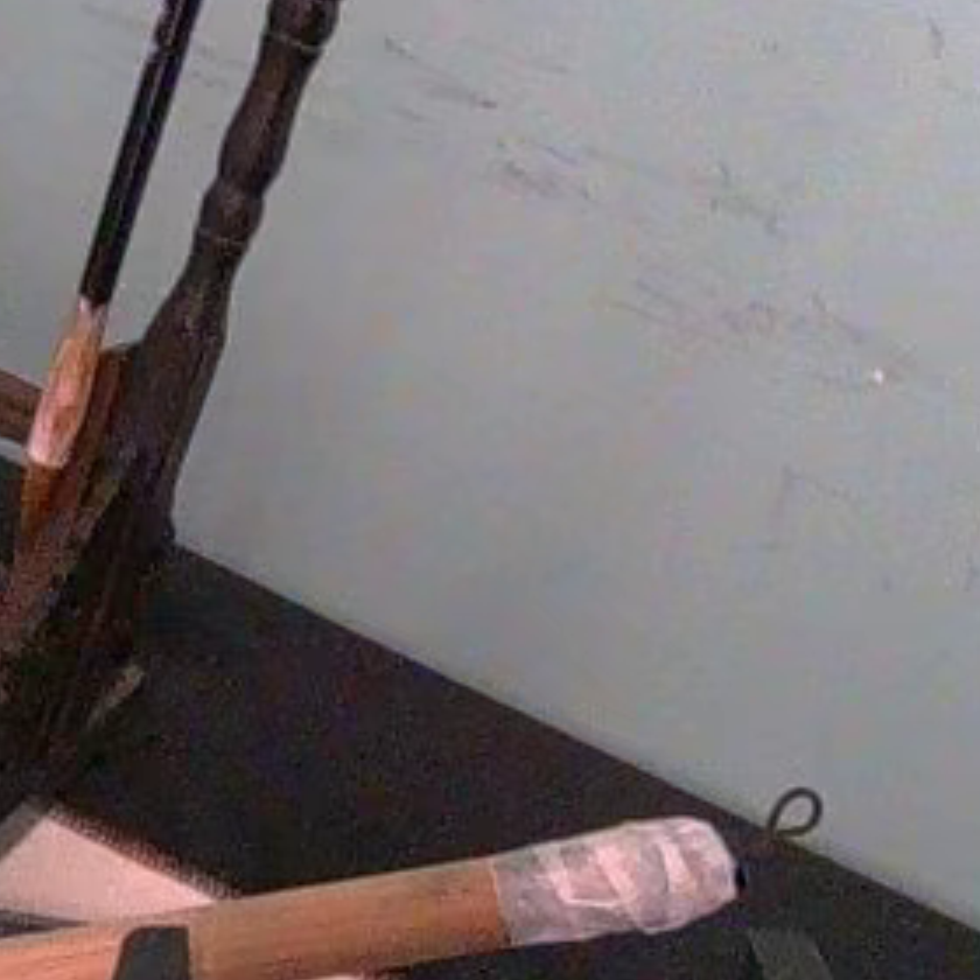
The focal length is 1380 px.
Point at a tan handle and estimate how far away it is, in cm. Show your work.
Pixel: (649, 876)
Opposite edges: (330, 882), (344, 975)
Size in pixels = √((344 - 330)² + (975 - 882)²) = 94 px
True size ≈ 1.3 cm
Distance = focal length · true size / size in pixels = 1380 · 1.3 / 94 = 19.1 cm
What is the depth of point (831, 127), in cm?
39.1
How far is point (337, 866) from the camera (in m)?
0.369
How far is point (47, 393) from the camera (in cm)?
28.6
